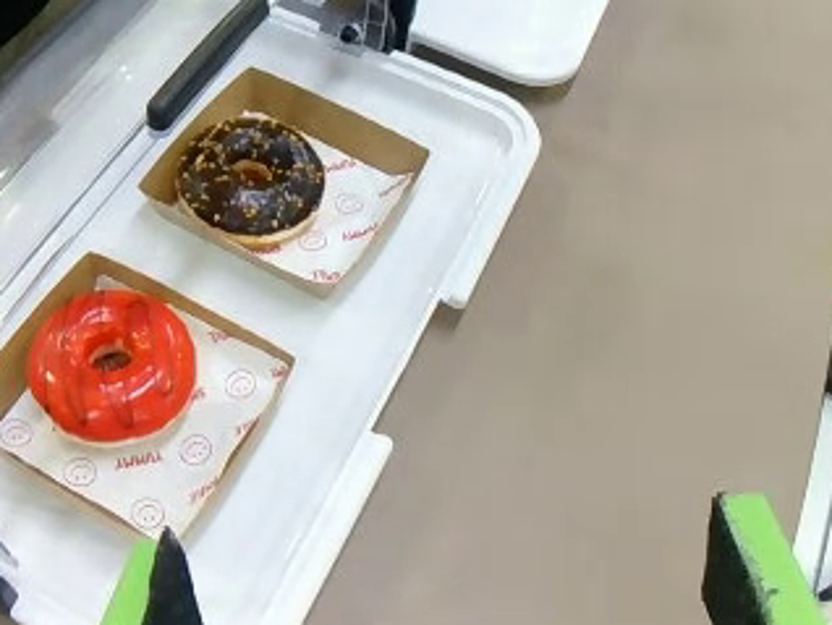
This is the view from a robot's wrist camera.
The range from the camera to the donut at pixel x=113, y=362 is 50.4 cm.
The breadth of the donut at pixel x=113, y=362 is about 9.3 cm.
